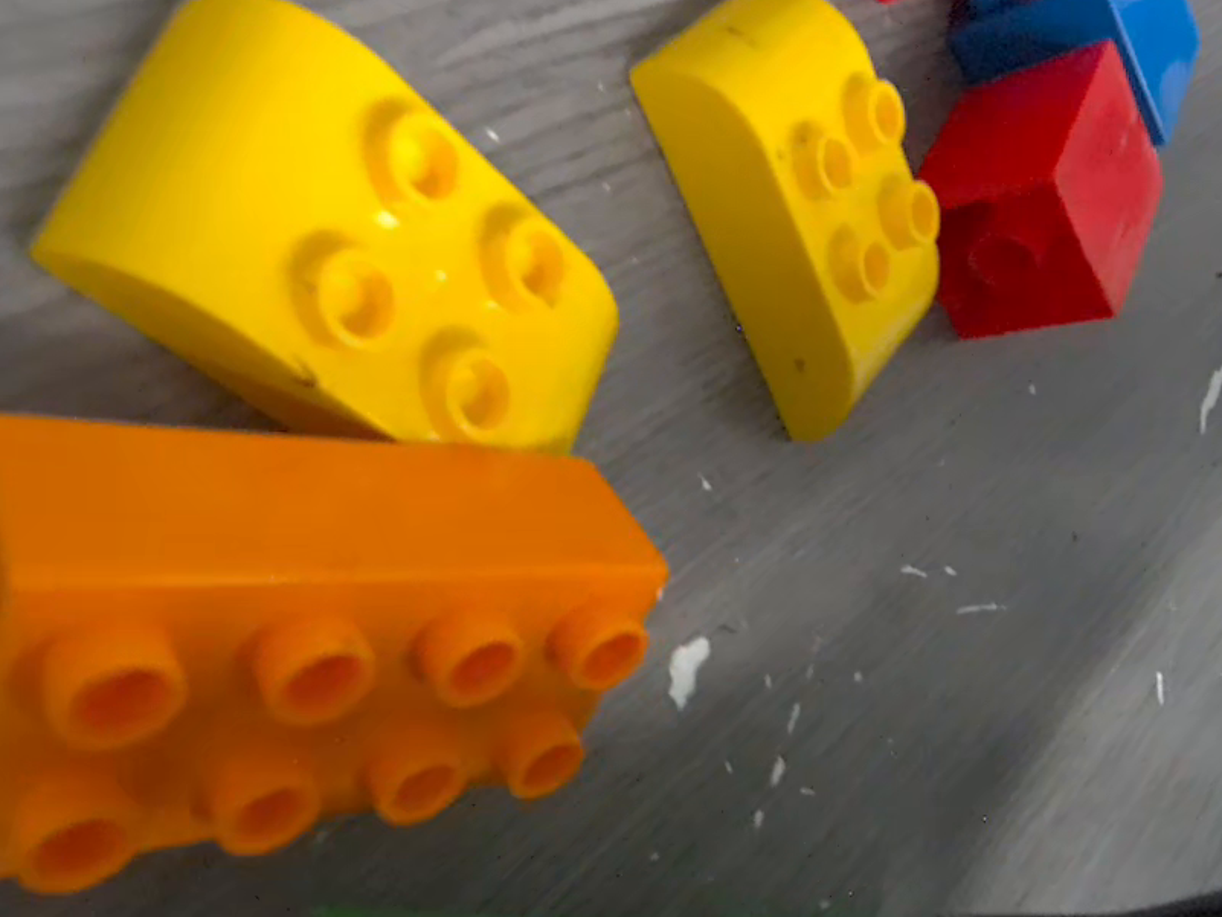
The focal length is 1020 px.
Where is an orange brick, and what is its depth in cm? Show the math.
Location: (266, 637)
Endpoints: (283, 844), (311, 438)
Apparent size = sqrt((311 - 283)^2 + (844 - 438)^2) = 407 px
Physical size ≈ 3.5 cm
Depth = focal length * physical size / apparent size = 1020 * 3.5 / 407 = 8.8 cm
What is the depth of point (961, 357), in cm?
21.3
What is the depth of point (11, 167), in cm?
9.8
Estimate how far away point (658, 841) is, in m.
0.154
